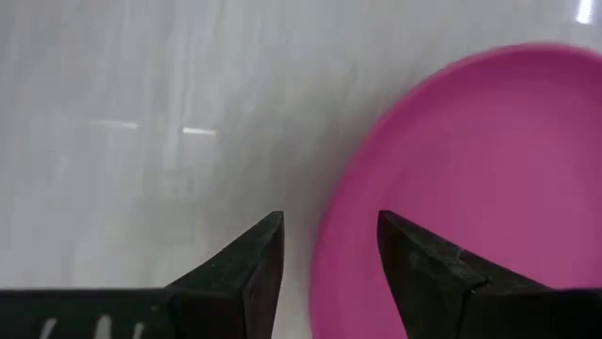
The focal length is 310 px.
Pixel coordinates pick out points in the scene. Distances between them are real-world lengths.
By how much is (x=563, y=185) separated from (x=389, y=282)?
129 mm

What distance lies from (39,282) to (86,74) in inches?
3.43

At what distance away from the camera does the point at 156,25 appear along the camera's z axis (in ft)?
0.394

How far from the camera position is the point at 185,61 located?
12.4 cm

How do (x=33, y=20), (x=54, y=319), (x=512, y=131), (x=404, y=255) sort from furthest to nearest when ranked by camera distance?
(x=512, y=131) > (x=33, y=20) > (x=404, y=255) > (x=54, y=319)

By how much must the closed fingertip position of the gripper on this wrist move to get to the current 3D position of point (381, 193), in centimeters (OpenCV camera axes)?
(2.5, -1.0, 2.8)

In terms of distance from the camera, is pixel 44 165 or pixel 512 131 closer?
pixel 44 165

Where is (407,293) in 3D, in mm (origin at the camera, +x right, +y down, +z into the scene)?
(28, 32, 81)

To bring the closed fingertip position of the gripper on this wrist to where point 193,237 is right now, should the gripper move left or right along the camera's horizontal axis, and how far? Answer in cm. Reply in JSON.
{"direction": "left", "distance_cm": 5.8}

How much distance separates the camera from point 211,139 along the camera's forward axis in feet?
0.425

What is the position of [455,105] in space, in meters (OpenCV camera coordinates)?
(0.069, -0.030, 0.136)

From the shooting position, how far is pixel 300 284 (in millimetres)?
146

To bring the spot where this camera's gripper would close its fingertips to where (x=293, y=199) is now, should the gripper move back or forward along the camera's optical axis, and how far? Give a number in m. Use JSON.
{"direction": "forward", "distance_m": 0.030}

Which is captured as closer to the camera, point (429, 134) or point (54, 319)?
point (54, 319)

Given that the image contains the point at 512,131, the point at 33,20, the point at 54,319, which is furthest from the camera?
the point at 512,131

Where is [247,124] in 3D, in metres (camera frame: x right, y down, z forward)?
(-0.024, -0.021, 0.131)

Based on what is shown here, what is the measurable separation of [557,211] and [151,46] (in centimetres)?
21.0

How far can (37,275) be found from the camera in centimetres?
12.4

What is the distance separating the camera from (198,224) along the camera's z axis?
5.24 inches

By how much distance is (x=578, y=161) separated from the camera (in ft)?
0.508

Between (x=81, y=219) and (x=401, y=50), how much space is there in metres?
0.156

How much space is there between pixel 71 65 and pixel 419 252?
0.457 feet

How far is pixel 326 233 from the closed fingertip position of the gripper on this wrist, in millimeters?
20

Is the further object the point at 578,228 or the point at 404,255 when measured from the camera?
the point at 578,228

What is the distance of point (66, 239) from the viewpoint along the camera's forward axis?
0.124 metres

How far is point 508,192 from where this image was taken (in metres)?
0.152

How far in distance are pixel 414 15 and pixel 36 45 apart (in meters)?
0.155
